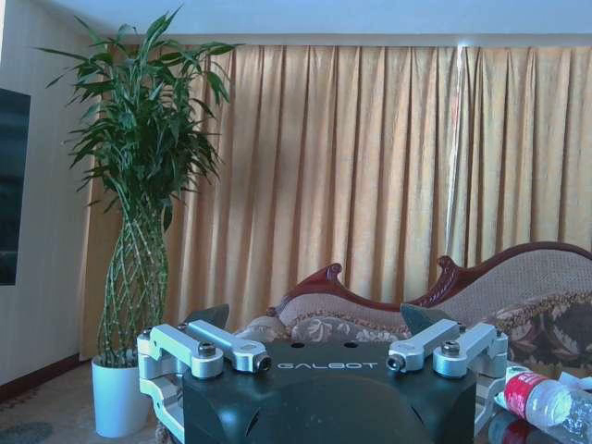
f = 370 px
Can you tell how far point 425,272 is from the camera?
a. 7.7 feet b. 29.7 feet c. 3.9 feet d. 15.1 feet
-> a. 7.7 feet
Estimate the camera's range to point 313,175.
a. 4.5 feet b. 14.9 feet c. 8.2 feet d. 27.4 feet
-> c. 8.2 feet
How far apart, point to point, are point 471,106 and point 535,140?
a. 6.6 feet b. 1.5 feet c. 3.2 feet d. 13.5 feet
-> b. 1.5 feet
